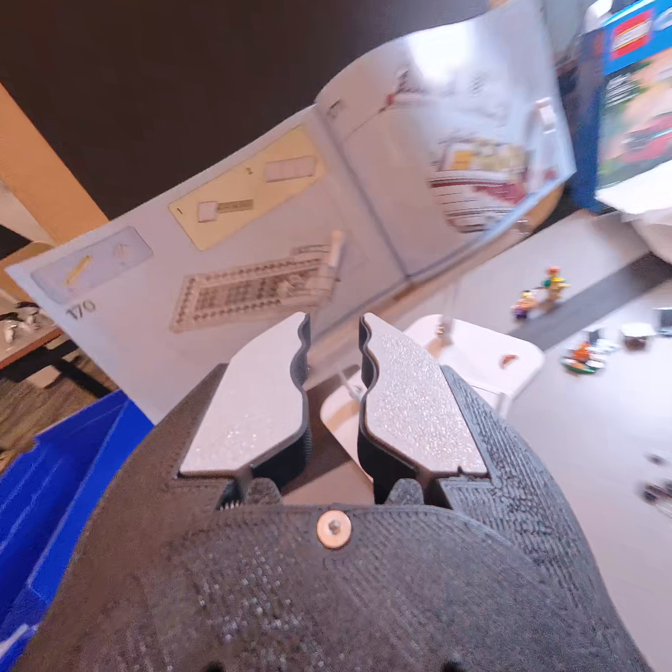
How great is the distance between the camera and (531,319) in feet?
1.12

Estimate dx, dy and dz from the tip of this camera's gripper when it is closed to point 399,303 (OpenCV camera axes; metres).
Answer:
(0.044, -0.014, 0.053)

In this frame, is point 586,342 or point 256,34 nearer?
point 256,34

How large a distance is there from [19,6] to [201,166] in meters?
0.10

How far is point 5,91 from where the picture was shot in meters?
0.14

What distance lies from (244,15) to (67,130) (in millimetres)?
116

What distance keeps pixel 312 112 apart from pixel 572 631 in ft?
0.74

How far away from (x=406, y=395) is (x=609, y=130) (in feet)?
1.72

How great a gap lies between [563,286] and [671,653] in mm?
299

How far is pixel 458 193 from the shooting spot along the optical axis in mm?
176

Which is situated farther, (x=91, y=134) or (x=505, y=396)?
(x=505, y=396)

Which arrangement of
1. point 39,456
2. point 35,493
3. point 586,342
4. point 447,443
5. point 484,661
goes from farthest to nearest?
point 39,456 → point 35,493 → point 586,342 → point 447,443 → point 484,661

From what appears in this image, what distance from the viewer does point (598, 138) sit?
37.9 centimetres

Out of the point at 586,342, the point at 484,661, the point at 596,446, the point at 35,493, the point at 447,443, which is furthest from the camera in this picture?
the point at 35,493

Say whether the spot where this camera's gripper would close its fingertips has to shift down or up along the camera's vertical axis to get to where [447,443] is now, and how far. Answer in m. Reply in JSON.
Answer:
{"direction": "down", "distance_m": 0.036}

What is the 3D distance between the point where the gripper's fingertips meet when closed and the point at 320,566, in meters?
0.11

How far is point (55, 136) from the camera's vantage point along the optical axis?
0.498 feet

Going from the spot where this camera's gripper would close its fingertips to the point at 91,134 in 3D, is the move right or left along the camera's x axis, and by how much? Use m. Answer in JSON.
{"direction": "left", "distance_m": 0.133}

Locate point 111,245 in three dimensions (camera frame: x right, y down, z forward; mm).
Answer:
(-126, -51, 158)

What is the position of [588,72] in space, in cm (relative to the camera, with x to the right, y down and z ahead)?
(32.4, -33.9, 36.2)

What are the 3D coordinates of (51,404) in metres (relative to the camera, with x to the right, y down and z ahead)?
(-3.402, 0.815, 3.377)

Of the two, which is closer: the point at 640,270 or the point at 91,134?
the point at 91,134

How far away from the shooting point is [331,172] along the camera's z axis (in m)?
0.18

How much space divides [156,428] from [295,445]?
0.04 m

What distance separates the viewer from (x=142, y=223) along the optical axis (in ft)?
0.53

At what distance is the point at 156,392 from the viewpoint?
17.1 cm

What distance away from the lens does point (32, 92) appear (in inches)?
5.78
